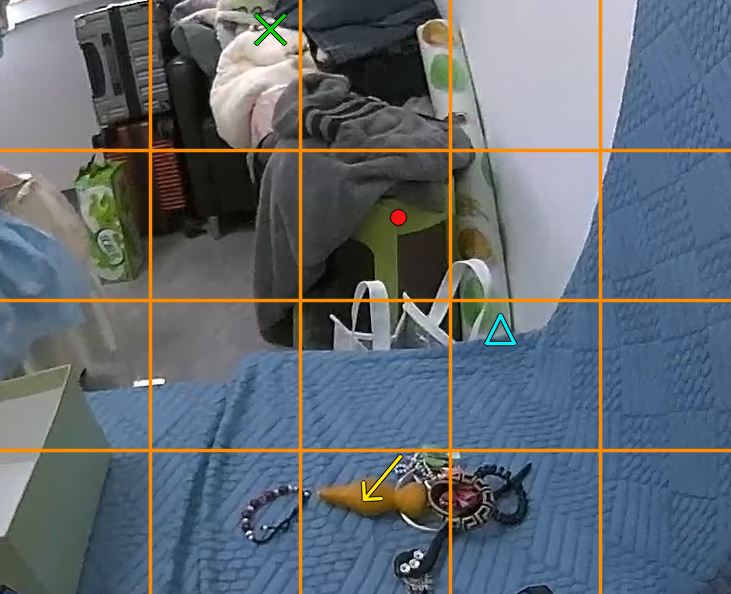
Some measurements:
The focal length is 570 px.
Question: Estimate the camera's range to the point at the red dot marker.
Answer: 91.6 cm, roughly.

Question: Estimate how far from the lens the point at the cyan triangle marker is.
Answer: That's 101.4 cm.

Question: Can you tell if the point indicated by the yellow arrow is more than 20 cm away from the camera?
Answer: yep

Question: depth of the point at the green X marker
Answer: 131.6 cm.

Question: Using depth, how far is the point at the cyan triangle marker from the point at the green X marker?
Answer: Close to 91.6 cm.

